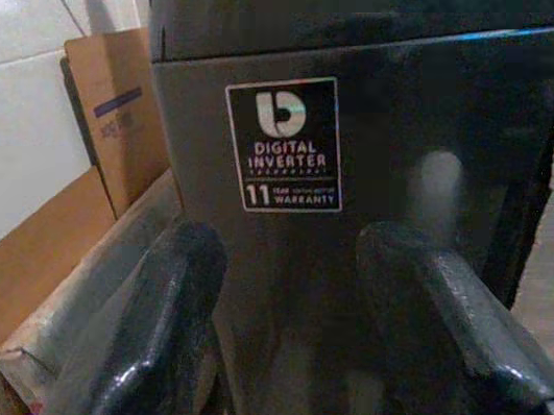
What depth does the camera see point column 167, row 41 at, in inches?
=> 7.8 inches.
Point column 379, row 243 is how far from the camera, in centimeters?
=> 9.0 centimeters.
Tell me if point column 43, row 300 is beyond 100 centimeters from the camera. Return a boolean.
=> False
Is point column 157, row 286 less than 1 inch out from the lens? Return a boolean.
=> False
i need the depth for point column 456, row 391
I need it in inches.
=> 2.5 inches.
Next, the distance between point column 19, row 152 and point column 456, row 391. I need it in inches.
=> 23.0 inches.
